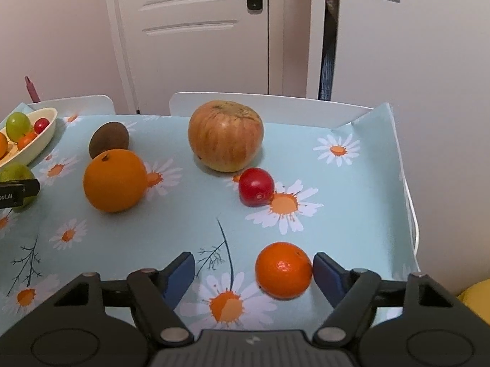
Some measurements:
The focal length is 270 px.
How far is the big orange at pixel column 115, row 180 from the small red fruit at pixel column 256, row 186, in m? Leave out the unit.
0.115
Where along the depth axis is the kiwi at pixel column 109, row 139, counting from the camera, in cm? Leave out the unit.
26.1
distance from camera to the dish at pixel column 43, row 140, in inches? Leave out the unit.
11.5
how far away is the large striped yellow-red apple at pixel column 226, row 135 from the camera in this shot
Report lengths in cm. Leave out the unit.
21.7
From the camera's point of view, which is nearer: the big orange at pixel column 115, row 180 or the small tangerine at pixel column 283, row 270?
small tangerine
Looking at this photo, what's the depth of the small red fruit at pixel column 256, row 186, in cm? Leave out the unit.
21.4
